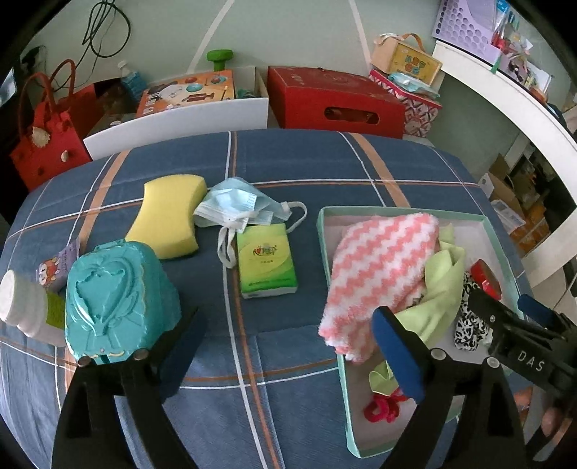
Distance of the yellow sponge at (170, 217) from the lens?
195 millimetres.

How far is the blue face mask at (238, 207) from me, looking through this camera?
206 millimetres.

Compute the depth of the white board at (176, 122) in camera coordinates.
329 millimetres.

